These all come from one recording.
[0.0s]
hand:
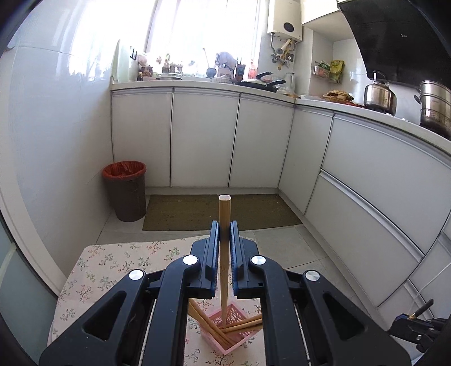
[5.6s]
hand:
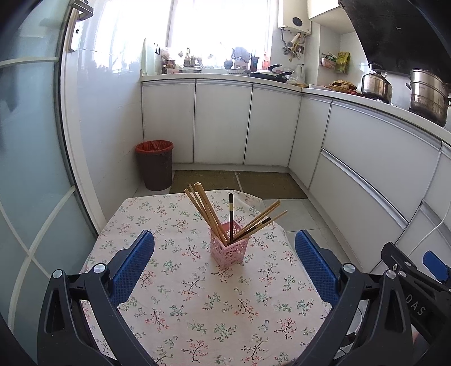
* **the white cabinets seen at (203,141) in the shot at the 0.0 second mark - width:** 38.6 cm
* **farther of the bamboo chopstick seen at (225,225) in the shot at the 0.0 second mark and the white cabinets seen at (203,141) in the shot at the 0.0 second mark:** The white cabinets
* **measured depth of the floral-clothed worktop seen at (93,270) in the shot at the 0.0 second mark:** 32.0 cm
